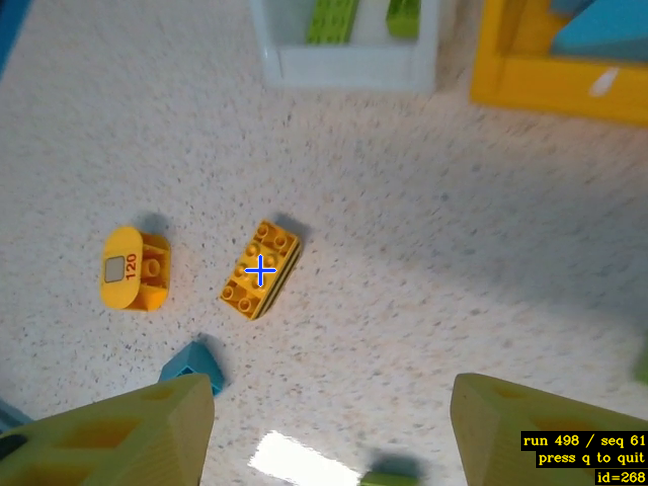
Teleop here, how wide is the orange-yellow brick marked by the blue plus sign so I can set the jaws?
3.6 cm
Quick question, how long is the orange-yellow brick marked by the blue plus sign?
6.2 cm
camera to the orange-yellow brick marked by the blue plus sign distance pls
26.7 cm
